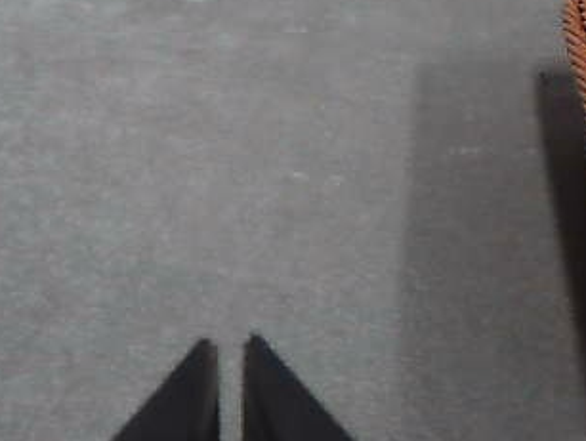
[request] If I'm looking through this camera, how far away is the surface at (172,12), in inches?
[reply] approximately 20.6in
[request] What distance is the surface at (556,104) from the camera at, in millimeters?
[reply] approximately 447mm
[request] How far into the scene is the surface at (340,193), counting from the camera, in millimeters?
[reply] approximately 369mm
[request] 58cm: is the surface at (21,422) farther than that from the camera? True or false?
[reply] false
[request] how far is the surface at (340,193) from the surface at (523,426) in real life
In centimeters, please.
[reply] approximately 13.0cm
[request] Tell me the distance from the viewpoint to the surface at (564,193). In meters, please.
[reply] approximately 0.378m
